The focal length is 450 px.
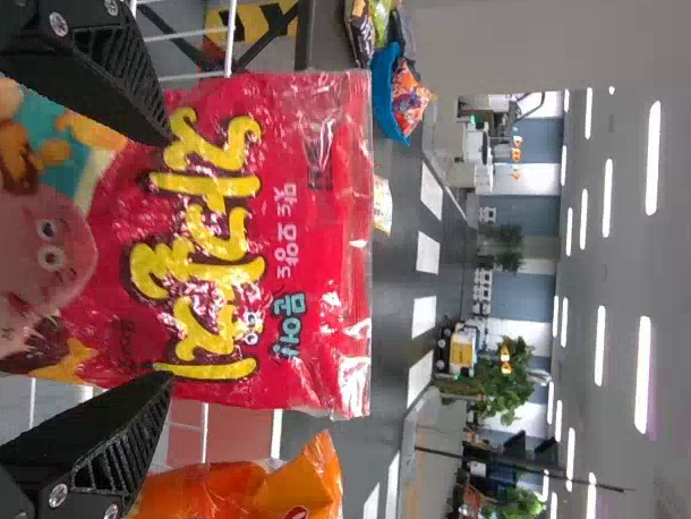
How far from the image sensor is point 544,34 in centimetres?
155.9

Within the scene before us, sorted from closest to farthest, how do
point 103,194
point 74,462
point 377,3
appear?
point 74,462, point 103,194, point 377,3

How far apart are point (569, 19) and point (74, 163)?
1.73m

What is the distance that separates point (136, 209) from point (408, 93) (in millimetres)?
1323

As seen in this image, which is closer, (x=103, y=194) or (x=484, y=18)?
(x=103, y=194)

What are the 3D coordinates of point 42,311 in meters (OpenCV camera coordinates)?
(-0.124, 0.021, 0.183)

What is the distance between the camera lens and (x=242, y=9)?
5.569 ft

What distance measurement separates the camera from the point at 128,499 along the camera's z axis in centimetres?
12.3

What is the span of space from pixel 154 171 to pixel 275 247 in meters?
0.06

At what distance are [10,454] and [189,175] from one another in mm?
121

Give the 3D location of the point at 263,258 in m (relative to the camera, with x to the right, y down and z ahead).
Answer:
(-0.037, 0.000, 0.201)

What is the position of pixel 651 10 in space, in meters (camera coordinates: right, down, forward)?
(0.975, -0.794, 1.393)

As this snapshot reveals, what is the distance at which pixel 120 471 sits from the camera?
0.400 ft

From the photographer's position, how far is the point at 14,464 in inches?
3.96

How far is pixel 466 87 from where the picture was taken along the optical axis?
2.01 meters

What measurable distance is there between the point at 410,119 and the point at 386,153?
0.17m

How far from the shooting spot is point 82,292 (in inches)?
7.29

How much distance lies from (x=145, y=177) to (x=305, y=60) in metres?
0.92

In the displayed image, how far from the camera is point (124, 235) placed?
18.6 cm

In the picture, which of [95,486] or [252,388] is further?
[252,388]

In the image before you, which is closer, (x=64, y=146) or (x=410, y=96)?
(x=64, y=146)

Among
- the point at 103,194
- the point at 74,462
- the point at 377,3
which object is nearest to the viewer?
the point at 74,462

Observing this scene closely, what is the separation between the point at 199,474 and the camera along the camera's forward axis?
22.1cm
